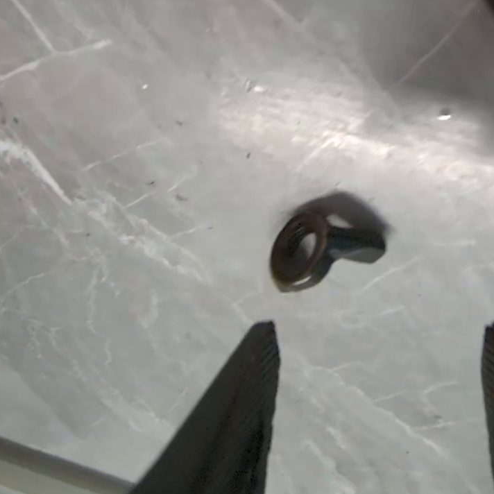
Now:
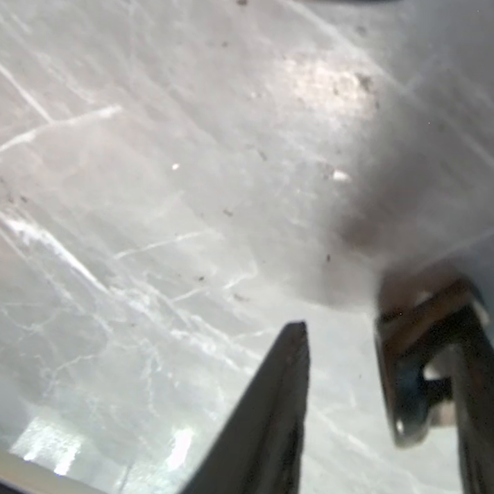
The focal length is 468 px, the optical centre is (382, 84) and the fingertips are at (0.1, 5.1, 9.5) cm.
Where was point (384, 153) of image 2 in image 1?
[287, 71]
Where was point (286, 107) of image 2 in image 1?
[227, 40]
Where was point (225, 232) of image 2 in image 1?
[175, 140]
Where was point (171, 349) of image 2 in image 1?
[118, 256]
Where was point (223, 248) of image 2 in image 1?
[172, 153]
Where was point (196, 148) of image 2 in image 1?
[161, 72]
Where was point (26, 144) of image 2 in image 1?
[28, 72]
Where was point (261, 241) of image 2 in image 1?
[201, 145]
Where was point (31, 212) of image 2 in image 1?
[19, 132]
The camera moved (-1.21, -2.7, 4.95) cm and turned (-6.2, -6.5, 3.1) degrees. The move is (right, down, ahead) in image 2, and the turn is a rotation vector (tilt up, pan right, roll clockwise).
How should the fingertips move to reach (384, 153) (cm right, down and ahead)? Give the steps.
Same point in image 1: (287, 71)
Lens distortion: small
Corrected for the turn = (287, 71) rotated by (6.2, 6.5, -3.1) degrees = (339, 24)
Shift in y = 24 - 153 = -129 px
Pixels from centre = 24 - 84 = -60 px
Depth = (focal length · move down - pixels from centre · move ahead) / shift = (468 · (-2.7) - (-60) · 4.95) / (-129) = (-1263.6 - (-297)) / (-129) = -966.6 / (-129) = 7.5 cm
Right of the camera = (x - centre x) · depth / focal length = (384 - 382) · 7.5 / 468 = 0.0 cm
Down from the camera = (y - centre y) · depth / focal length = (153 - 84) · 7.5 / 468 = 1.1 cm
From the fingertips = (right, down, depth) - fingertips = (0.0, 1.1, 7.5) - (0.1, 5.1, 9.5) = (-0.1, -4.0, -2.0) cm
Between the fingers? no
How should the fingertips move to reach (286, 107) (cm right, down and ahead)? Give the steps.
Same point in image 1: (227, 40)
Lens distortion: small
Corrected for the turn = (227, 40) rotated by (6.2, 6.5, -3.1) degrees = (279, -3)
Shift in y = -3 - 107 = -110 px
Pixels from centre = -3 - 84 = -87 px
Depth = (focal length · move down - pixels from centre · move ahead) / shift = (468 · (-2.7) - (-87) · 4.95) / (-110) = (-1263.6 - (-430.65)) / (-110) = -832.95 / (-110) = 7.6 cm
Right of the camera = (x - centre x) · depth / focal length = (286 - 382) · 7.6 / 468 = -1.6 cm
Down from the camera = (y - centre y) · depth / focal length = (107 - 84) · 7.6 / 468 = 0.4 cm
From the fingertips = (right, down, depth) - fingertips = (-1.6, 0.4, 7.6) - (0.1, 5.1, 9.5) = (-1.7, -4.7, -1.9) cm
Between the fingers? no
